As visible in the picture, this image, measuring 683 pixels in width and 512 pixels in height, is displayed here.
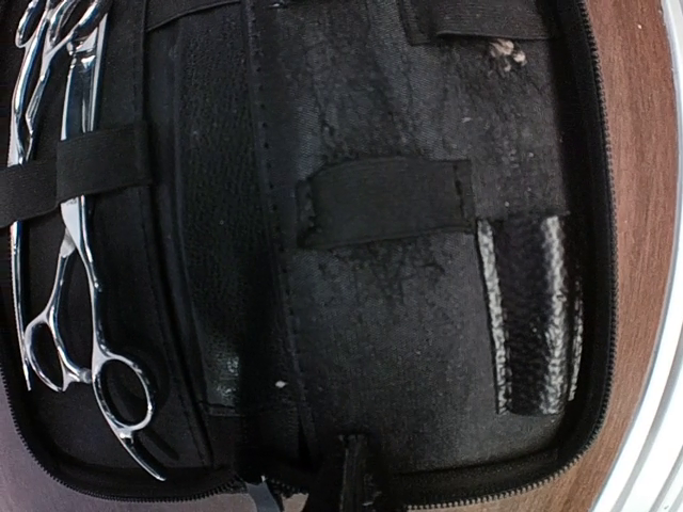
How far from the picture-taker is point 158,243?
0.288 ft

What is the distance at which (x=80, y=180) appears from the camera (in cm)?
8.1

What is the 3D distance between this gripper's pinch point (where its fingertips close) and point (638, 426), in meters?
0.108

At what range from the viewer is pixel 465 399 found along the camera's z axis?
0.089 meters

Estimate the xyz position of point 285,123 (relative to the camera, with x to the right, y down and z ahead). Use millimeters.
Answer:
(-16, -36, 84)

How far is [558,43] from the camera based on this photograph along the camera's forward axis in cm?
7.7

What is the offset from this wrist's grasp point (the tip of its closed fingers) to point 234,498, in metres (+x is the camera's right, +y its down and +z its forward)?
(-0.040, 0.026, 0.007)

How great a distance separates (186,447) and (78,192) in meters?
0.082

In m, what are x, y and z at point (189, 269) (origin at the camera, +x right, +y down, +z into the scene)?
(-0.042, 0.001, 0.088)

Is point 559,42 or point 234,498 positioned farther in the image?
point 234,498

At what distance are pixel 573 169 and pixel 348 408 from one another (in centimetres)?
8.8

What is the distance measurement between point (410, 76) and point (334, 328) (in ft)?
0.218

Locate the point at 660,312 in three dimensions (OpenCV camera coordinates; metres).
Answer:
(0.107, 0.016, 0.092)

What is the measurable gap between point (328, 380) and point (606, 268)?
8.2 cm

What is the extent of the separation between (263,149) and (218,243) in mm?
26

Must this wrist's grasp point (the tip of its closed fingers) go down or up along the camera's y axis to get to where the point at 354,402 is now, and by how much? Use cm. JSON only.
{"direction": "up", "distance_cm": 1.7}

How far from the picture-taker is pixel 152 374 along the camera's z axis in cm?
8.7

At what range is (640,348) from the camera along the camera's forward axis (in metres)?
0.093

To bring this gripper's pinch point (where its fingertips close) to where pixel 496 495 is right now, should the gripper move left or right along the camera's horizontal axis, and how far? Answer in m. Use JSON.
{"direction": "right", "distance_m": 0.043}

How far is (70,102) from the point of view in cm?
8.0

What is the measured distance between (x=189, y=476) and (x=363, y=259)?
8.6 centimetres

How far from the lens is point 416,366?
8.9 centimetres

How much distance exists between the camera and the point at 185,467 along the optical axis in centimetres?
9.2
